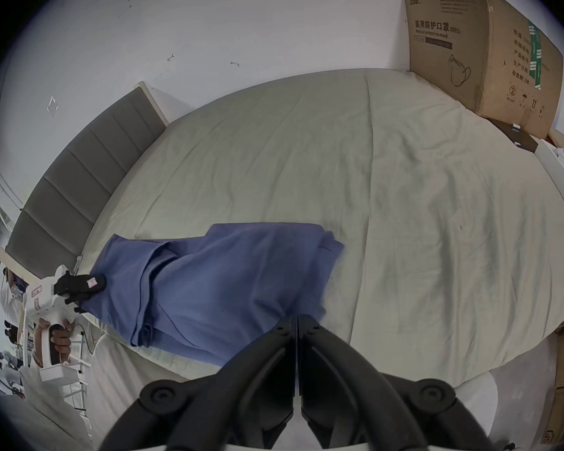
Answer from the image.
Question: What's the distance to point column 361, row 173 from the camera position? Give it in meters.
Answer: 0.272 meters

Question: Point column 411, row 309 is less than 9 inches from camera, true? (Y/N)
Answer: Y

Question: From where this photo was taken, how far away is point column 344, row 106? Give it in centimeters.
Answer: 43.0 centimeters

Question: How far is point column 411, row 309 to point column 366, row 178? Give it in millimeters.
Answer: 192 millimeters

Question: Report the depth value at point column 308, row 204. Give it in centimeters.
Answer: 26.5 centimeters

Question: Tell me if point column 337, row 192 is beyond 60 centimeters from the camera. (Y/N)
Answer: N

